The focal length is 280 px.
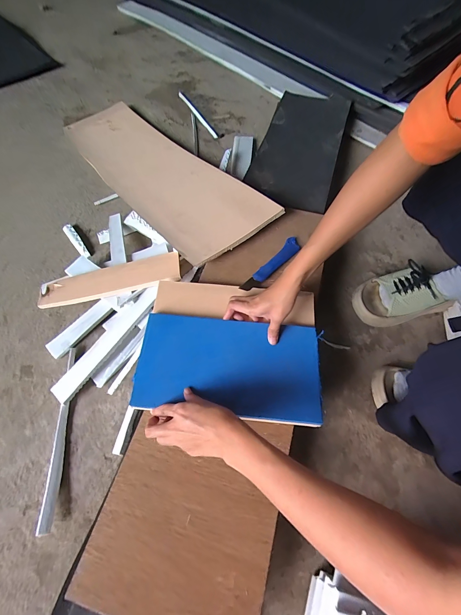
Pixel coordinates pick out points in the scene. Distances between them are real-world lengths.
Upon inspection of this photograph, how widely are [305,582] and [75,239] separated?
769 mm

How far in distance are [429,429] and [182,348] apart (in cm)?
33.6

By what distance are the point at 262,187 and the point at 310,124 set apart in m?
0.301

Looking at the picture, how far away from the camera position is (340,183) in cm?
74.9

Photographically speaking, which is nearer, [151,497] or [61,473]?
[151,497]

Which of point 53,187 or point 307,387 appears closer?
point 307,387

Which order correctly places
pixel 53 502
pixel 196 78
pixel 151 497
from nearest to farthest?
1. pixel 151 497
2. pixel 53 502
3. pixel 196 78

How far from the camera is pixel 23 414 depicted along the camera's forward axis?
0.493m

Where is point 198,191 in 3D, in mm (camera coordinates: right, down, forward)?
(-72, -263, 633)

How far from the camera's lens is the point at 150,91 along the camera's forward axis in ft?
3.462

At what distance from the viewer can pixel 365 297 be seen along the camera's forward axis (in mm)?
560

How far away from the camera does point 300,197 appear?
25.37 inches

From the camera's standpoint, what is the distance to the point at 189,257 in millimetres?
534

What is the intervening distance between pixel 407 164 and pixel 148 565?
56.5 centimetres

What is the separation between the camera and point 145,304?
549 mm

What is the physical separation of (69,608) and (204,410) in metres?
0.285

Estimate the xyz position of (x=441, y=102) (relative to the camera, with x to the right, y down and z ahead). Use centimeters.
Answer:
(19.3, -18.7, 25.6)

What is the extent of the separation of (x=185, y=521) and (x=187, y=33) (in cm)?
173.3

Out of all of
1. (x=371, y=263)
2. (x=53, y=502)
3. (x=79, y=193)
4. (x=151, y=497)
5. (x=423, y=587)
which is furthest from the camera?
(x=79, y=193)

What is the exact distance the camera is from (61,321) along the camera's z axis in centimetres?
58.1

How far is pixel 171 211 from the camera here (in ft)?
2.012

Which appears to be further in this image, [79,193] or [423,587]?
[79,193]

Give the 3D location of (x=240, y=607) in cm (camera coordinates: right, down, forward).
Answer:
(1.1, 35.4, 33.0)
